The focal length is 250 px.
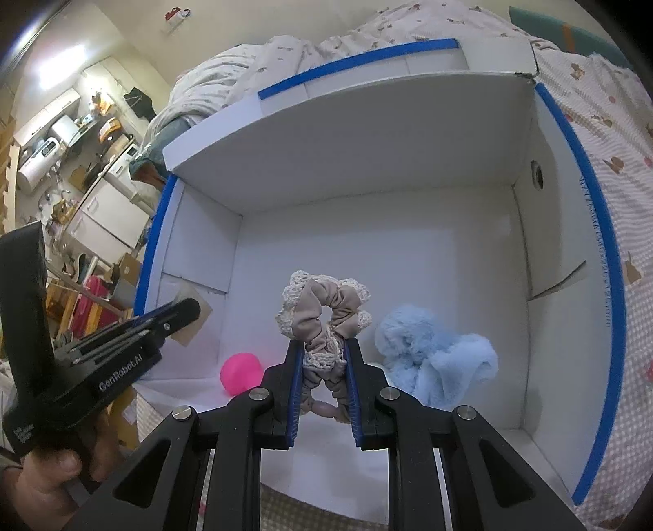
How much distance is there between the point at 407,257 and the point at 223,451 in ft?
0.65

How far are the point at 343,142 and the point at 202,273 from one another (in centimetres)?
20.4

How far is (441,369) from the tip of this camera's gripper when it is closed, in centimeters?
7.0

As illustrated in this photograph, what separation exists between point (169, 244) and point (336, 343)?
0.21 meters

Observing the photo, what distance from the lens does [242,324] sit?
0.900 feet

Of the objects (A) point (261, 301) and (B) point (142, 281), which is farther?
(A) point (261, 301)

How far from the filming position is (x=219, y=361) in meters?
0.28

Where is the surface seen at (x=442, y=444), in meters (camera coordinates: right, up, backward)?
(0.038, -0.052, -0.062)

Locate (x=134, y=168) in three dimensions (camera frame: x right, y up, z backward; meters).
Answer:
(-0.409, 0.246, -0.384)

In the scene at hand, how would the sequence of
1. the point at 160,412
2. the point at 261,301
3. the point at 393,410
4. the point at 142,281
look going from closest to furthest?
1. the point at 393,410
2. the point at 160,412
3. the point at 142,281
4. the point at 261,301

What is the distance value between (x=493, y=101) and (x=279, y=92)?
354 millimetres

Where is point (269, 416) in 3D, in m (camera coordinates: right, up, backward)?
(-0.017, -0.043, -0.071)

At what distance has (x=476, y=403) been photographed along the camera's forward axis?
153mm

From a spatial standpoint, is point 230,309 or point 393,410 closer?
point 393,410

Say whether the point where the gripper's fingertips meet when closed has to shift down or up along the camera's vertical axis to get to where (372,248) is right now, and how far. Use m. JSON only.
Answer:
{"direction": "up", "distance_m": 0.068}

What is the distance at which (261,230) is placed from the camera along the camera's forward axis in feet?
0.97

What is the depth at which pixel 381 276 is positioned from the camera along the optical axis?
0.708 ft

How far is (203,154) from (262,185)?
73 mm

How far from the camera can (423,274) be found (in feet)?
0.65

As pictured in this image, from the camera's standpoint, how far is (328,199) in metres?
0.26

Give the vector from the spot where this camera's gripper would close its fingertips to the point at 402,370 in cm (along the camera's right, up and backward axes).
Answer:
(5.2, -2.4, -3.1)

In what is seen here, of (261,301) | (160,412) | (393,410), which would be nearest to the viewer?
(393,410)

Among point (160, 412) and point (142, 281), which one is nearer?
point (160, 412)

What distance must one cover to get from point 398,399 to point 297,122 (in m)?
0.18

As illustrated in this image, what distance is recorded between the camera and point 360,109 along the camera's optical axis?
0.14 meters

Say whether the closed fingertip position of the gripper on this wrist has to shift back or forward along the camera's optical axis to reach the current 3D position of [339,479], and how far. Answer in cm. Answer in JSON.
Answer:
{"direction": "back", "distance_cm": 2.8}

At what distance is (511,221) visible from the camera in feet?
0.56
